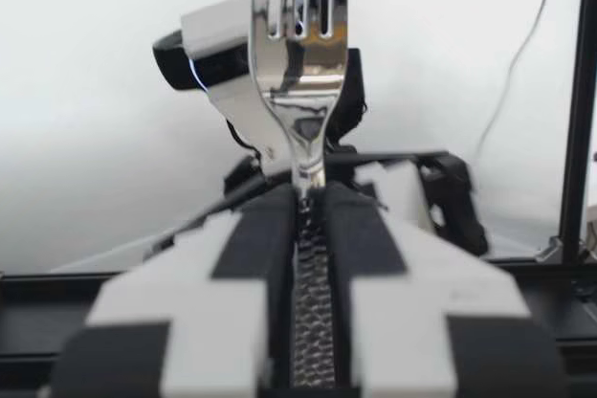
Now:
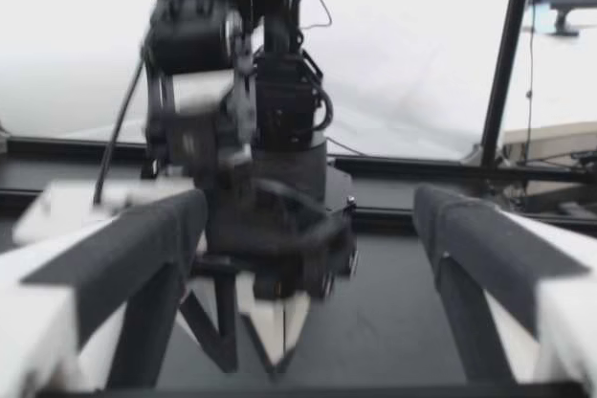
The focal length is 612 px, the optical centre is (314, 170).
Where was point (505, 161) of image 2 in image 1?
[593, 254]
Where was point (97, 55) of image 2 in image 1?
[95, 172]
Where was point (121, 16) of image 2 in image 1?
[119, 126]
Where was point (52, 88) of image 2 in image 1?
[47, 214]
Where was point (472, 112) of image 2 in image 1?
[542, 195]
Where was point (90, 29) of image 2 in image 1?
[84, 144]
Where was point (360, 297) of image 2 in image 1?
out of view
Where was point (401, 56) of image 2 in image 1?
[449, 138]
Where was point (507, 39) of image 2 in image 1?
[579, 108]
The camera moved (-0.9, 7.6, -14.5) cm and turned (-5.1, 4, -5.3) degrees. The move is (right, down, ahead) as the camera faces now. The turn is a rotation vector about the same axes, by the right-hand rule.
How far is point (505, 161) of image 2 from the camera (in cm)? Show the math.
Same point in image 1: (593, 254)
Lens distortion: small
Corrected for the turn = (593, 254) rotated by (5.1, -4, 5.3) degrees = (534, 220)
Shift in y = 220 − 161 = 59 px
Pixels from centre = 220 − 170 = 50 px
Depth = (focal length × move down − pixels from centre × move ahead) ÷ shift = (612 × 7.6 − 50 × (-14.5)) ÷ 59 = (4651.2 − (-725)) ÷ 59 = 5376.2 ÷ 59 = 91.1 cm
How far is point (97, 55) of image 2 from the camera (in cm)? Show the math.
Same point in image 1: (95, 172)
Lens distortion: small
Corrected for the turn = (95, 172) rotated by (5.1, -4, 5.3) degrees = (48, 94)
Shift in x = 48 − 97 = -49 px
Pixels from centre = 48 − 314 = -266 px
Depth = (focal length × move right − pixels from centre × move ahead) ÷ shift = (612 × (-0.9) − (-266) × (-14.5)) ÷ (-49) = (-550.8 − 3857) ÷ (-49) = -4407.8 ÷ (-49) = 90.0 cm
